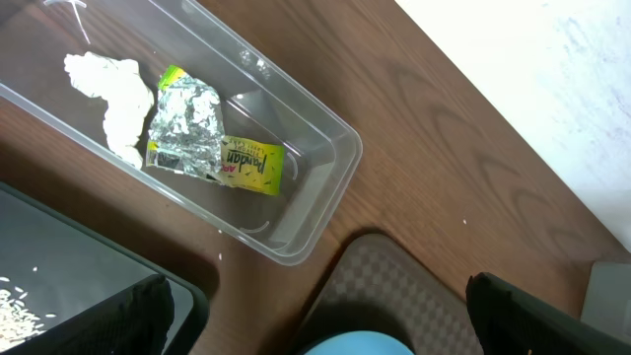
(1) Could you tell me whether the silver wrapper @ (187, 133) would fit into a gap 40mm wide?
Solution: No
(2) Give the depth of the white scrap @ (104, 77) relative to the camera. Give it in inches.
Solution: Roughly 10.7in
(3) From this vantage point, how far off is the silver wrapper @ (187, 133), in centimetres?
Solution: Roughly 29.8cm
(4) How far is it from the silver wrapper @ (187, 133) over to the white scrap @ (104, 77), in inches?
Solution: Roughly 3.2in
